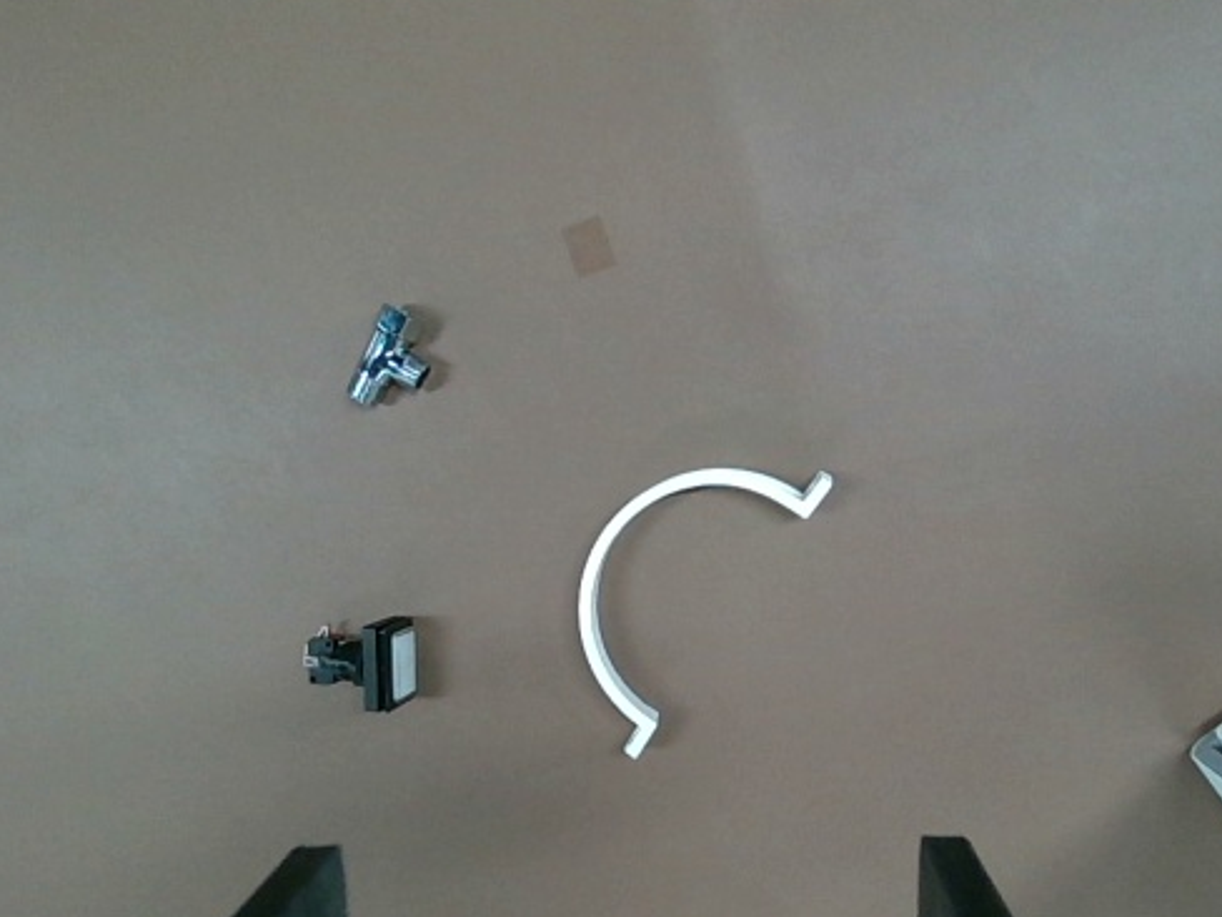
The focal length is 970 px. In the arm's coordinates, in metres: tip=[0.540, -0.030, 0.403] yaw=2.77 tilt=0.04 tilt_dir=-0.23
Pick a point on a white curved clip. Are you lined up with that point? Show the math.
White curved clip: pixel (717, 477)
Where the gripper would land: (707, 535)
Offset right in the image ≈ 0.006 m
Offset up in the image ≈ 0.034 m
Image right, in the arm's axes = (cos(yaw), sin(yaw)) = (cos(2.77), sin(2.77)) = (-0.932, 0.363)
Image up, in the arm's axes = (-sin(yaw), cos(yaw)) = (-0.363, -0.932)
Move = offset right × image right + offset up × image up = 0.006 × (-0.932, 0.363) + 0.034 × (-0.363, -0.932) = (-0.018, -0.030) m
New position = tip + move = (0.540, -0.030) + (-0.018, -0.030) = (0.522, -0.060) m
Length of the move = √((-0.018)² + (-0.030)²) = 0.035 m
Lined up (within 0.02 m)? 0.035 ≥ 0.02, so no
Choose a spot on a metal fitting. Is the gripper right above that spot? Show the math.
Metal fitting: pixel (386, 364)
Where the gripper would land: (707, 535)
Offset right in the image ≈ -0.181 m
Offset up in the image ≈ 0.103 m
Image right, in the arm's axes = (cos(yaw), sin(yaw)) = (cos(2.77), sin(2.77)) = (-0.932, 0.363)
Image up, in the arm's axes = (-sin(yaw), cos(yaw)) = (-0.363, -0.932)
Move = offset right × image right + offset up × image up = -0.181 × (-0.932, 0.363) + 0.103 × (-0.363, -0.932) = (0.131, -0.162) m
New position = tip + move = (0.540, -0.030) + (0.131, -0.162) = (0.671, -0.192) m
Length of the move = √(0.131² + (-0.162)²) = 0.208 m
Lined up (within 0.02 m)? 0.208 ≥ 0.02, so no
